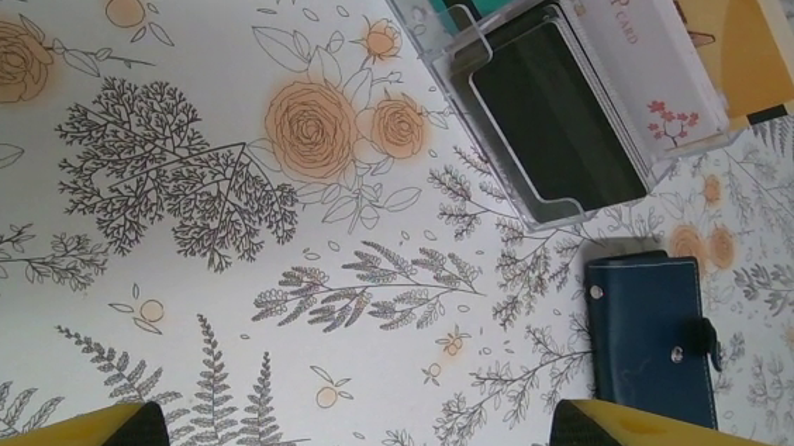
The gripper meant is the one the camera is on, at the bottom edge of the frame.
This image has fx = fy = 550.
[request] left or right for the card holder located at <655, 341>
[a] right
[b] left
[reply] a
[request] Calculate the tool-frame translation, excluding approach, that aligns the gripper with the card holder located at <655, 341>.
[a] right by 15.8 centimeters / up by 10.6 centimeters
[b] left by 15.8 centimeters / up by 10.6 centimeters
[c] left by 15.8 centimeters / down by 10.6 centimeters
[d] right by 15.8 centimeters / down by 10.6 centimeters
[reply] d
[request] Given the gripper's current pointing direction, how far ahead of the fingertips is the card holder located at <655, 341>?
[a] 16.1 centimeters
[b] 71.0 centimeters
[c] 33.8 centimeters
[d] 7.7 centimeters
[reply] a
